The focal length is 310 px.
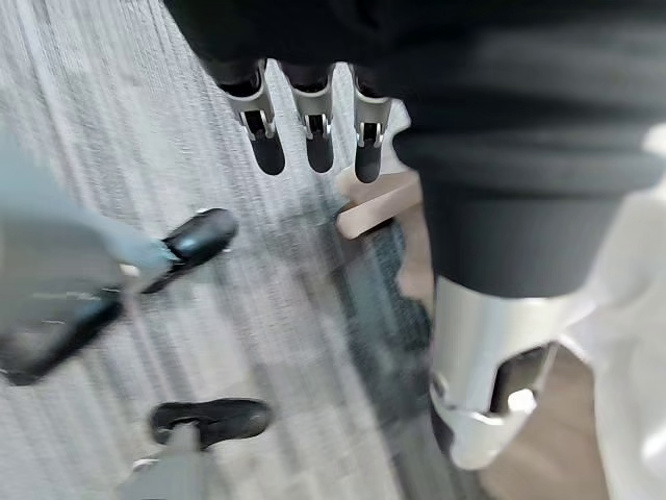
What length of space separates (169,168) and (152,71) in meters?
0.175

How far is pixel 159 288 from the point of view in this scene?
571 mm

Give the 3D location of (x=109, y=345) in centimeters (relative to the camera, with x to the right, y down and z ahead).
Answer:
(-41.5, 15.3, 56.6)

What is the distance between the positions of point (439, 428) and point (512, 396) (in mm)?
22

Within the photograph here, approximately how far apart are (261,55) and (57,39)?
0.730 m

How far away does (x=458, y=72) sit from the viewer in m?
0.048

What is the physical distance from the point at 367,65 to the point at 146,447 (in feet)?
2.404

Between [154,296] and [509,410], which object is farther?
[154,296]

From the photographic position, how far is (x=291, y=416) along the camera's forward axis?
637mm

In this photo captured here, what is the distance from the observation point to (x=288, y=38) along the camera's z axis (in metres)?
0.071

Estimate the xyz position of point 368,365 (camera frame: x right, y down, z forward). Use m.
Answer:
(0.058, 0.222, 0.664)

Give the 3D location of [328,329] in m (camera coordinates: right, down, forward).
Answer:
(-0.027, 0.144, 0.648)

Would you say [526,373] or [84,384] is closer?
[526,373]

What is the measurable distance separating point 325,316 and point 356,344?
90 mm

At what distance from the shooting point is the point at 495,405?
74mm

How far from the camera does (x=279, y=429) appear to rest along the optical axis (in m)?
0.628

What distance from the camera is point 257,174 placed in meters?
0.607

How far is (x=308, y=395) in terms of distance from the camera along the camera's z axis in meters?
0.644

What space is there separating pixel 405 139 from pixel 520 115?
19 mm

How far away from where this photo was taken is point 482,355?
6.9cm
